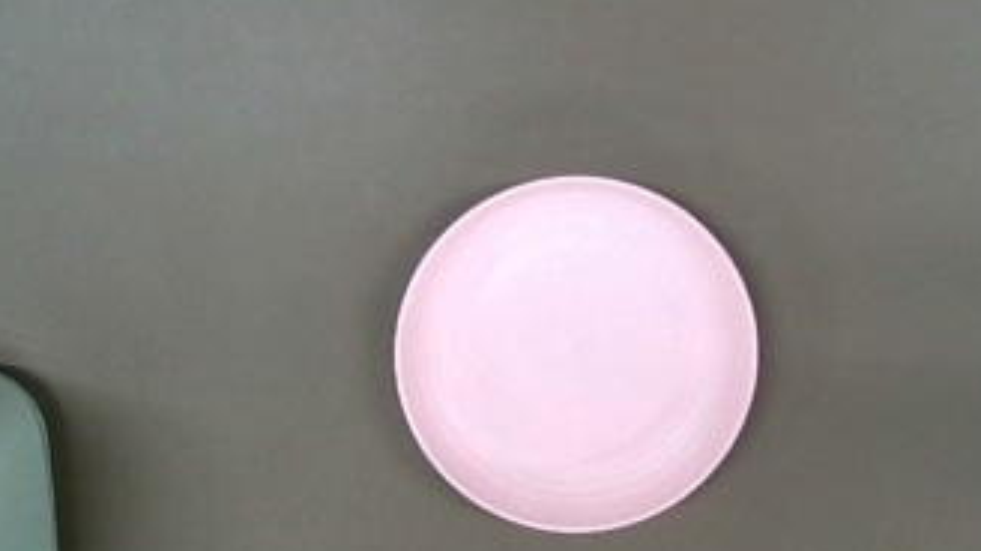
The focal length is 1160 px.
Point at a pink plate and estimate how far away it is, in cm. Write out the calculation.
Pixel: (578, 321)
Edge pixels: (396, 354), (755, 354)
Size in the image = 755 − 396 = 359 px
Real size ≈ 19.9 cm
Distance = focal length × real size / size in the image = 1160 × 19.9 / 359 = 64.3 cm
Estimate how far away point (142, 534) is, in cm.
66.5
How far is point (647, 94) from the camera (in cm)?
65.0
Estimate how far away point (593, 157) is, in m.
0.652
